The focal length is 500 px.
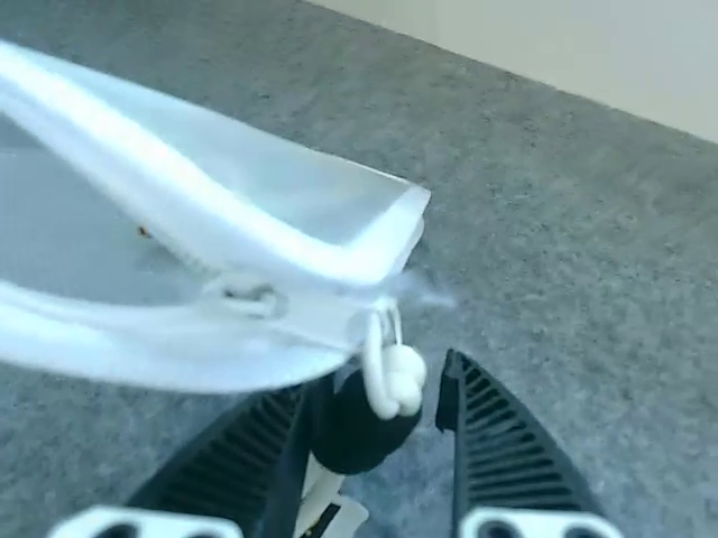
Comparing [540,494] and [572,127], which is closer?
[540,494]

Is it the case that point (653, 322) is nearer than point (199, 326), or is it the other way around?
point (199, 326)

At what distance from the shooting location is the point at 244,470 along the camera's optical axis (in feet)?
0.286

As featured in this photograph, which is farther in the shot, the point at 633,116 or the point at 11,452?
the point at 633,116

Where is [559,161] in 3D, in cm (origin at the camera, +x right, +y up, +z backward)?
(11.2, 6.5, -30.5)

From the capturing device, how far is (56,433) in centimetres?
17.2

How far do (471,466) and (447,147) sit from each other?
0.814 feet

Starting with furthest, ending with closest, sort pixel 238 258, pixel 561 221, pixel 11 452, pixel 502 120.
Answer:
pixel 502 120
pixel 561 221
pixel 11 452
pixel 238 258

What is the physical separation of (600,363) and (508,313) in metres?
0.041

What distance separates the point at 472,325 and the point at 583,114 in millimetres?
213

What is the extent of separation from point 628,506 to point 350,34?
14.97 inches

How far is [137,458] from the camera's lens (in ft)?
0.548

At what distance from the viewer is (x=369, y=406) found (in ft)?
0.355

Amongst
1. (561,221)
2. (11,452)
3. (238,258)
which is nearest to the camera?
(238,258)

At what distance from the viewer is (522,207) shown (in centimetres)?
27.2

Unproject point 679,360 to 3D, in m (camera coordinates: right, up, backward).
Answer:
(0.126, -0.037, -0.209)

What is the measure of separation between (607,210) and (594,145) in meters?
0.066

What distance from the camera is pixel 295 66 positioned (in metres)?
0.369

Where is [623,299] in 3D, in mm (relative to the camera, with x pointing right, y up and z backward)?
(113, -14, -230)

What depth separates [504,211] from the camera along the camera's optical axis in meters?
0.269

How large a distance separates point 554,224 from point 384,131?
0.395ft

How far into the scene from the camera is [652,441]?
18.3cm

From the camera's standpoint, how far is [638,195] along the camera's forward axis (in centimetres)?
28.7
